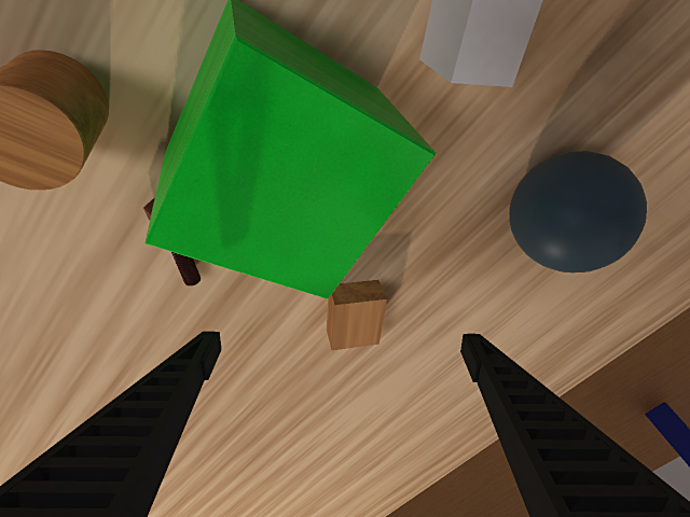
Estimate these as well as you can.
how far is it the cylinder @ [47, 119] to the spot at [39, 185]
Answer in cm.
2.3 cm

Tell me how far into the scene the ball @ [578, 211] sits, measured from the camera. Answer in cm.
17.9 cm

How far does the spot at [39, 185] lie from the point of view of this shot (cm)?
13.3 cm

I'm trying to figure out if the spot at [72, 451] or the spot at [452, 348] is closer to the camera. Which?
The spot at [72, 451]

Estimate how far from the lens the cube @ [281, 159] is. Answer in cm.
11.7 cm

